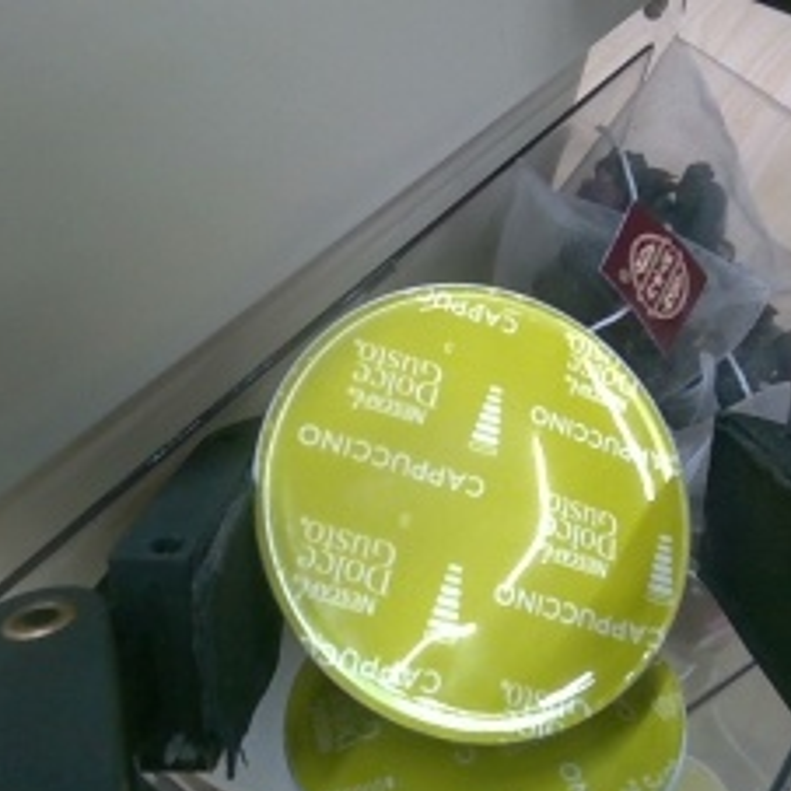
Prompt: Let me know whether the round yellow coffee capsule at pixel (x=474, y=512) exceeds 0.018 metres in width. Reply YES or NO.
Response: YES

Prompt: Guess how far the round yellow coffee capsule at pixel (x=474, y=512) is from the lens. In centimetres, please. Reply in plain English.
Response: From the lens, the round yellow coffee capsule at pixel (x=474, y=512) is about 7.7 centimetres away.

